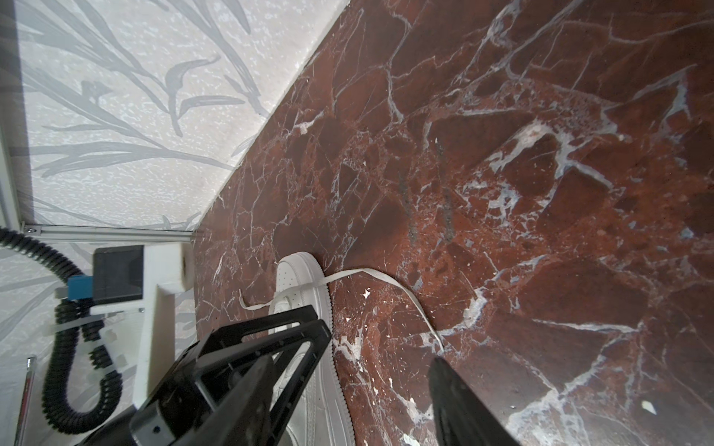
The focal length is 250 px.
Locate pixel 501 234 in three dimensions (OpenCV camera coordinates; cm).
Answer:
(14.1, 0.9, 23.1)

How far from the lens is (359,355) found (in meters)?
0.337

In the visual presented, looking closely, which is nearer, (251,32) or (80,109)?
(251,32)

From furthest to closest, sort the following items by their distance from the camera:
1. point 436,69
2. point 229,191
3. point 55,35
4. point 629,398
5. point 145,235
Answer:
point 145,235
point 229,191
point 55,35
point 436,69
point 629,398

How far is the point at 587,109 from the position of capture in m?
0.196

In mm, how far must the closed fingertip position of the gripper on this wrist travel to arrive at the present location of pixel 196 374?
92

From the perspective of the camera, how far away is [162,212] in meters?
0.790

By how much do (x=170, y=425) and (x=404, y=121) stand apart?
32.3 cm

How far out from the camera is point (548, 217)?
209mm

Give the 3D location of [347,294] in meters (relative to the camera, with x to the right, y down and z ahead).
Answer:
(-0.001, 0.093, 0.358)

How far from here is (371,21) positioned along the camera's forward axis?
357 mm

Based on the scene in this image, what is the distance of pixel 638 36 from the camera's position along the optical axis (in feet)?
0.592

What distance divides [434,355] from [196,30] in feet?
1.852

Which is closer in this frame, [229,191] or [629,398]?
[629,398]

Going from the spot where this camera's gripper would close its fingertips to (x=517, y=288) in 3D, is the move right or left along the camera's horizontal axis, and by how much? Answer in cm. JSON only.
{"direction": "right", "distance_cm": 15.0}

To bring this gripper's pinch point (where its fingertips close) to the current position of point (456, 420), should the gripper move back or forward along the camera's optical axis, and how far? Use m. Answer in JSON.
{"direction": "back", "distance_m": 0.024}

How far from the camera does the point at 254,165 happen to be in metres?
0.577

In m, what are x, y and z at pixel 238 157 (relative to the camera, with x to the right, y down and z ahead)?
(-0.294, -0.170, 0.679)

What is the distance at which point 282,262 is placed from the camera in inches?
15.20

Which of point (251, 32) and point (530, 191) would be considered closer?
point (530, 191)

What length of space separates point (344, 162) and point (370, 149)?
51mm

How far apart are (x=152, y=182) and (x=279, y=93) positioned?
1.386 feet

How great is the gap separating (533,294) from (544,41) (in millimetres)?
204

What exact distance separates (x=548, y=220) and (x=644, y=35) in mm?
133

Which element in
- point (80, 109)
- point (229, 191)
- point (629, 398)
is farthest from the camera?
point (229, 191)

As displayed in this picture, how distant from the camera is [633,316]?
0.174 meters

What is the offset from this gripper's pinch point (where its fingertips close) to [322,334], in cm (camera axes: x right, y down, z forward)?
(-1.7, 2.0, 7.9)
